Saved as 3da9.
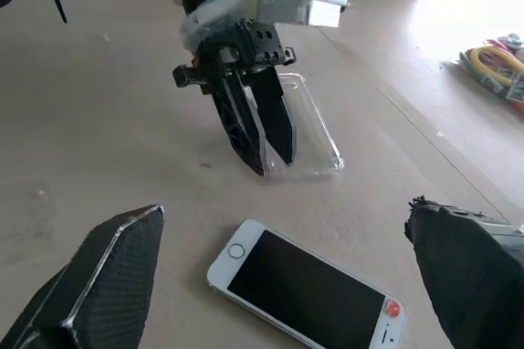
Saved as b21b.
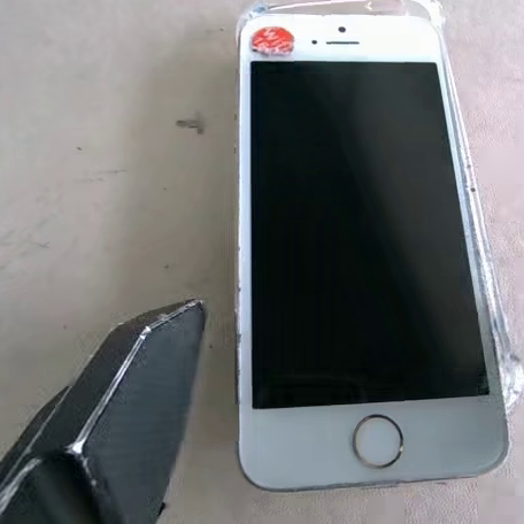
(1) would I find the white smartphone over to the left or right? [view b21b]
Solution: right
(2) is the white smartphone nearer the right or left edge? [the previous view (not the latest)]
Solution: right
